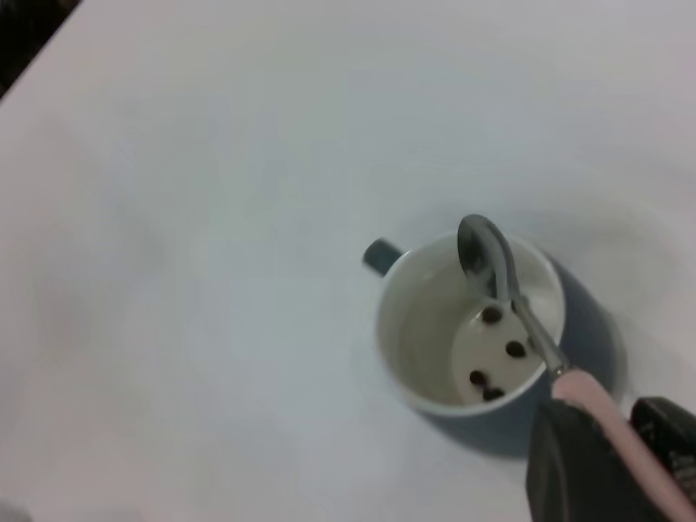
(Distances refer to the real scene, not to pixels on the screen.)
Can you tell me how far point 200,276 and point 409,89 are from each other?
0.624ft

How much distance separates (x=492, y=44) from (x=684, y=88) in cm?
11.7

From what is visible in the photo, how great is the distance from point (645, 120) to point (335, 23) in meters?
0.237

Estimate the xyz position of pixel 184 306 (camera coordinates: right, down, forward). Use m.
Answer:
(-0.110, 0.027, 0.461)

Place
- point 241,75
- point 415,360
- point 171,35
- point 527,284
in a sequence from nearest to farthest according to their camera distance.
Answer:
point 527,284
point 415,360
point 241,75
point 171,35

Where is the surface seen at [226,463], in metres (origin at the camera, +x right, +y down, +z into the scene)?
(-0.069, 0.118, 0.398)

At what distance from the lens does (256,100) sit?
49.8cm

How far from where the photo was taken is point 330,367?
0.386 meters

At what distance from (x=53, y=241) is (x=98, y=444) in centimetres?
19.3

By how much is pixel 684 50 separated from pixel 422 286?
19.4 centimetres

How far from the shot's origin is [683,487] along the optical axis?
108 mm

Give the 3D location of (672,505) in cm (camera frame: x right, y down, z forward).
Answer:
(5.5, 4.0, 11.1)

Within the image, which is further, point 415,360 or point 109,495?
point 109,495

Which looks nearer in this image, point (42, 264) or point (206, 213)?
point (206, 213)

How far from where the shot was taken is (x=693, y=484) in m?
0.106

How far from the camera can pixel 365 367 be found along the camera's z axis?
1.228ft

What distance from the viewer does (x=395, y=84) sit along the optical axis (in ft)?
1.426

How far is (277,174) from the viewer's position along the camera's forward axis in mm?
460

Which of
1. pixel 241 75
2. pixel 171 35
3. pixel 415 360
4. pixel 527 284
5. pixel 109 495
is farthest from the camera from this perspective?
pixel 171 35

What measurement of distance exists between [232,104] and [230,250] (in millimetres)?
125

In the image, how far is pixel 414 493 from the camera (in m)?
0.337

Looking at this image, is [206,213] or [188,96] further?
[188,96]

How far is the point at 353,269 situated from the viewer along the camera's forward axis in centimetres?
40.1
